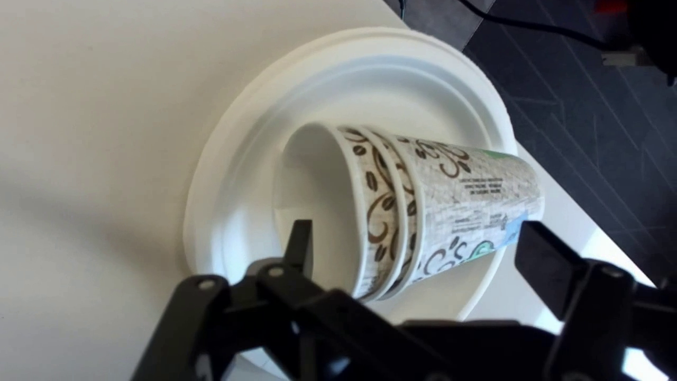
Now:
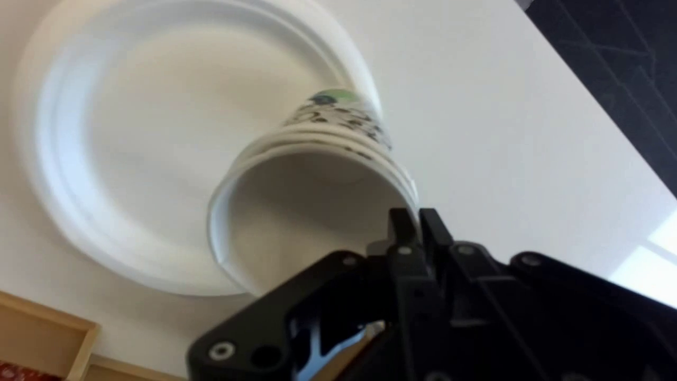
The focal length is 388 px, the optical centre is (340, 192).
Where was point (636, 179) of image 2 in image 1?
[601, 253]
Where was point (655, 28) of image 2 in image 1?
[559, 81]
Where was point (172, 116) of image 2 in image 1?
[82, 268]
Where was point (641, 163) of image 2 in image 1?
[605, 237]
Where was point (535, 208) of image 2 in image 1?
[514, 297]
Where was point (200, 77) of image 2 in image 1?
[121, 215]
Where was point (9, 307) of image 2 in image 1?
out of view
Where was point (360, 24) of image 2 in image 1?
hidden
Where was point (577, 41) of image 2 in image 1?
hidden
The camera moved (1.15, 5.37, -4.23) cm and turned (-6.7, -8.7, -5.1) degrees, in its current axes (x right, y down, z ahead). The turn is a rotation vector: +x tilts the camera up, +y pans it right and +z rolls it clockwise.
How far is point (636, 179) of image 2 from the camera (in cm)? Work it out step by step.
Match in image 1: (601, 253)
Lens distortion: small
Corrected for the turn = (601, 253) rotated by (6.7, 8.7, 5.1) degrees = (686, 240)
Shift in y = 240 - 179 = 61 px
Pixels from centre = 240 - 192 = 48 px
Depth = (focal length · move down - pixels from centre · move ahead) / shift = (388 · 5.37 - 48 · (-4.23)) / 61 = (2083.56 - (-203.04)) / 61 = 2286.6 / 61 = 37.5 cm
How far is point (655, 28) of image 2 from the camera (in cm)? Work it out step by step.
Match in image 1: (559, 81)
Lens distortion: small
Corrected for the turn = (559, 81) rotated by (6.7, 8.7, 5.1) degrees = (670, 41)
Shift in x = 670 - 655 = 15 px
Pixels from centre = 670 - 340 = 330 px
Depth = (focal length · move right - pixels from centre · move ahead) / shift = (388 · 1.15 - 330 · (-4.23)) / 15 = (446.2 - (-1395.9)) / 15 = 1842.1 / 15 = 122.8 cm
